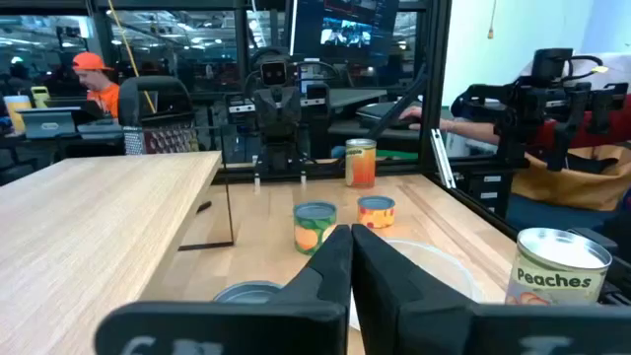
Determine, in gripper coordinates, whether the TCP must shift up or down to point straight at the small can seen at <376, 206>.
Down.
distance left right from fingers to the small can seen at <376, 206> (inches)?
3.3 inches to the right.
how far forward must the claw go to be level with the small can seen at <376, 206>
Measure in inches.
15.3 inches.
